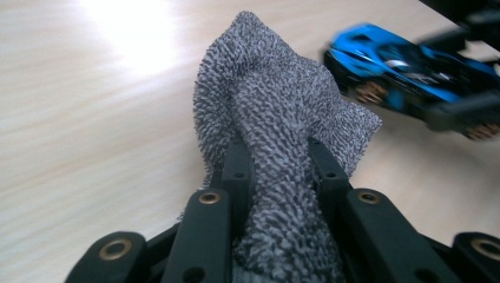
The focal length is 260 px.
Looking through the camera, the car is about 0.17 m away.
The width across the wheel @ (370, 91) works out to 0.02 m.
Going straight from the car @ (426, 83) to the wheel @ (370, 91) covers 0.04 m.
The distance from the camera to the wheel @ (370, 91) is 0.17 m.
